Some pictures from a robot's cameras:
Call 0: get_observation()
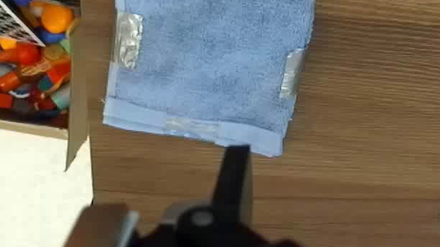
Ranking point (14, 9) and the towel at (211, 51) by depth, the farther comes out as point (14, 9).
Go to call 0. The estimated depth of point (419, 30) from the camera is 45.6 centimeters.
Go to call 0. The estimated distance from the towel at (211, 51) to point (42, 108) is 78.5 centimeters.
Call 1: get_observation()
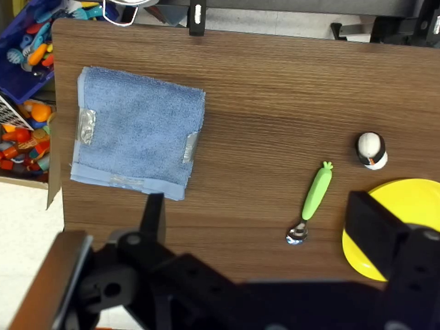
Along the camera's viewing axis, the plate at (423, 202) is 54.1 centimeters out.
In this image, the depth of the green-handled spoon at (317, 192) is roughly 51.7 centimeters.
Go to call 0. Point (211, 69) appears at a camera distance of 49.4 centimeters.
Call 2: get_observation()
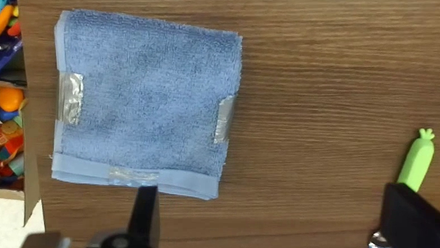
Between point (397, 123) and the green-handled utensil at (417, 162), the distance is 4.5 centimeters.
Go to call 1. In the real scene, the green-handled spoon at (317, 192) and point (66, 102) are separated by 38.9 centimeters, point to point.
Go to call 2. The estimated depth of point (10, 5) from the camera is 76.7 centimeters.
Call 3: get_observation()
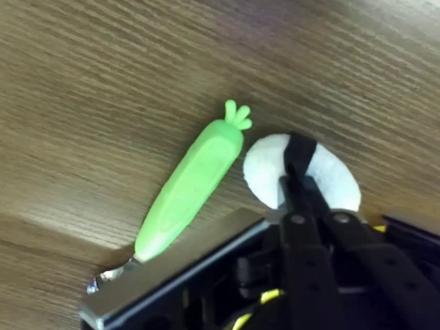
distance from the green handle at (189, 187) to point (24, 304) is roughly 13.7 centimeters
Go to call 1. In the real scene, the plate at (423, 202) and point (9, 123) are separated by 106.4 centimeters, point to point.
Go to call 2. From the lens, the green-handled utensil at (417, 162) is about 42.8 centimeters away.
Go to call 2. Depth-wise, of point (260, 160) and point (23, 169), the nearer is point (260, 160).
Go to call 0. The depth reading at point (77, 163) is 136.1 centimeters.
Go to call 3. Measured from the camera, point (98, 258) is 22.3 centimeters away.
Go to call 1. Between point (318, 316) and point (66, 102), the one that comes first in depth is point (318, 316).
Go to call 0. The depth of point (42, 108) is 118.4 centimeters.
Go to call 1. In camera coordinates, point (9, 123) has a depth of 98.1 centimeters.
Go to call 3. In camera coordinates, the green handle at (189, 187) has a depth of 18.6 centimeters.
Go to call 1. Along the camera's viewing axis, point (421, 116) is 49.7 centimeters out.
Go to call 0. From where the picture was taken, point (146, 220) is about 57.4 centimeters away.
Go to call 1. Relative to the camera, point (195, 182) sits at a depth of 51.7 centimeters.
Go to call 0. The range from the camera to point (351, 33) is 46.7 centimeters.
